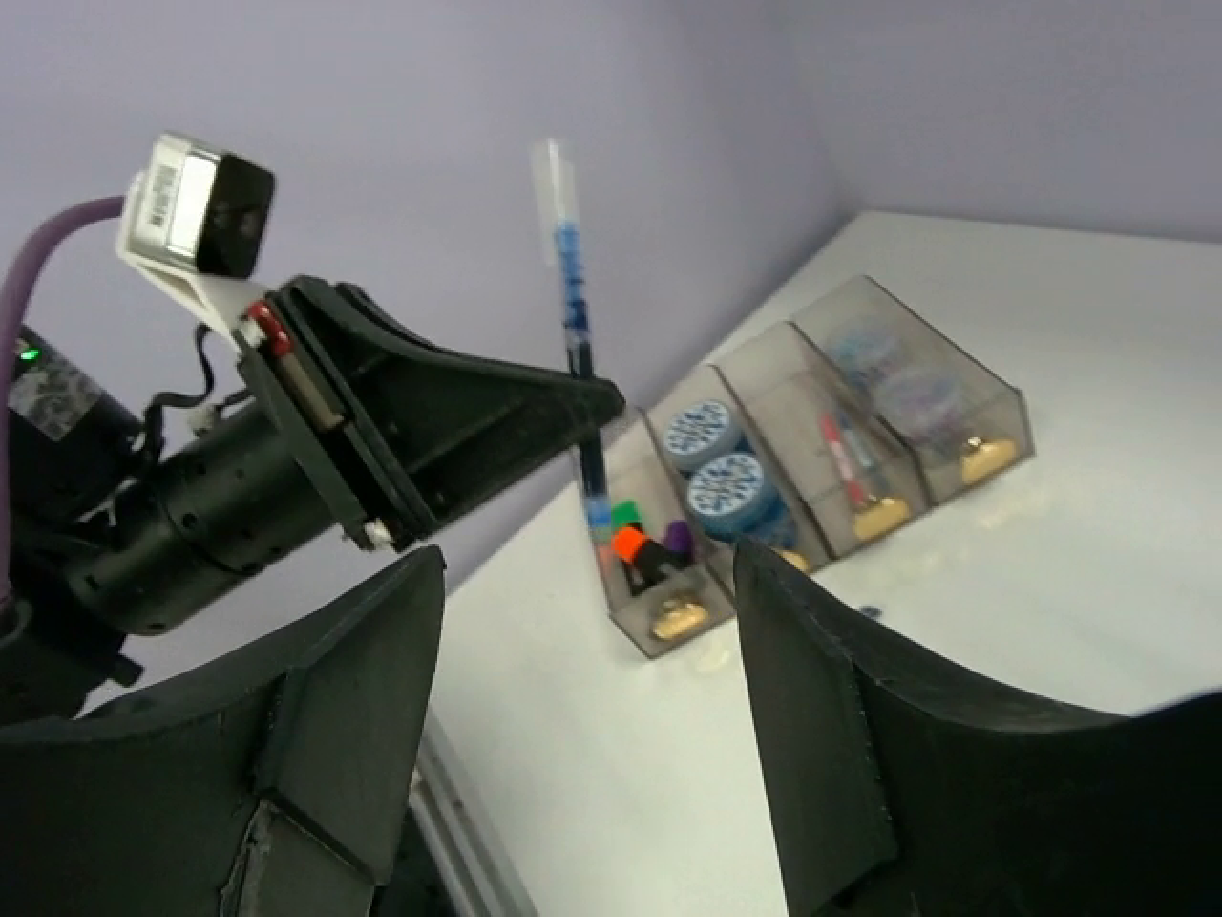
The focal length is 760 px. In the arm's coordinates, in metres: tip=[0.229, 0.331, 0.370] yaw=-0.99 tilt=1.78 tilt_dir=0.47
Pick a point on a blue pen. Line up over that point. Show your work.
Blue pen: pixel (562, 224)
Spot straight below the gripper: below the image
Error right in the image ~ -0.005 m
Error up in the image ~ 0.161 m
Image right, in the arm's axes = (cos(yaw), sin(yaw)) = (cos(-0.99), sin(-0.99)) = (0.549, -0.836)
Image up, in the arm's axes = (-sin(yaw), cos(yaw)) = (0.836, 0.549)
Move = error right * image right + error up * image up = -0.005 * (0.549, -0.836) + 0.161 * (0.836, 0.549) = (0.132, 0.093) m
Goal = tip + move = (0.229, 0.331) + (0.132, 0.093) = (0.361, 0.424) m
Distance to move = sqrt(0.132**2 + 0.093**2) = 0.161 m
Lined up before moving (within 0.02 m)? 0.161 >= 0.02, so no
